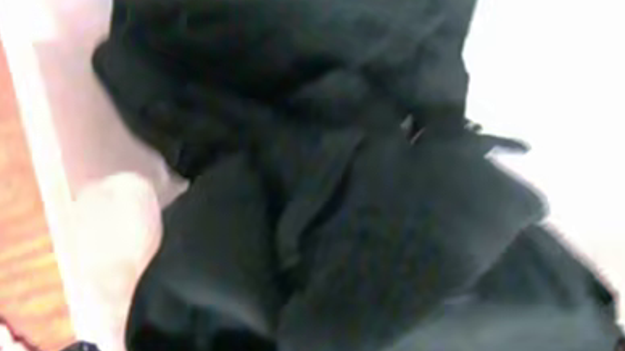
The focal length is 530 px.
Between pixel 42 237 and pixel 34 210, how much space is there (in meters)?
0.02

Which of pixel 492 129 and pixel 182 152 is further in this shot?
pixel 492 129

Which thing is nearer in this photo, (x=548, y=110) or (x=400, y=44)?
(x=400, y=44)

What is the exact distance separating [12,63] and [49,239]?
0.11m

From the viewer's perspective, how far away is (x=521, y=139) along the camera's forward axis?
0.32 m

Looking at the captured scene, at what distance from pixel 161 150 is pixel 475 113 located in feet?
0.62

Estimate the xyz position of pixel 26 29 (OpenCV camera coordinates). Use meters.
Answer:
(-0.173, -0.088, 0.328)

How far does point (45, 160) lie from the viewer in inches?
12.36

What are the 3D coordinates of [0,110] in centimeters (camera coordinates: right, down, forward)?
(-18.3, -3.8, 31.9)

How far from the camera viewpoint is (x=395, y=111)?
0.28m

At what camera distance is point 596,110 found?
331 millimetres

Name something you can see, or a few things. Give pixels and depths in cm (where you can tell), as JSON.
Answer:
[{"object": "container", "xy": [37, 134], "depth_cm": 31.7}, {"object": "garment", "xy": [342, 214]}]

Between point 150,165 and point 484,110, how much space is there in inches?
8.10

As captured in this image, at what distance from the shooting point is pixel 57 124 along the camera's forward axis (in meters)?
0.32

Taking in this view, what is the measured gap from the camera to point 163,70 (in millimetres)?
298

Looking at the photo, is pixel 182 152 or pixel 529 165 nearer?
pixel 182 152

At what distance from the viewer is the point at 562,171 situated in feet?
1.05

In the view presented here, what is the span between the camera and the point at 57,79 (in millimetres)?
322
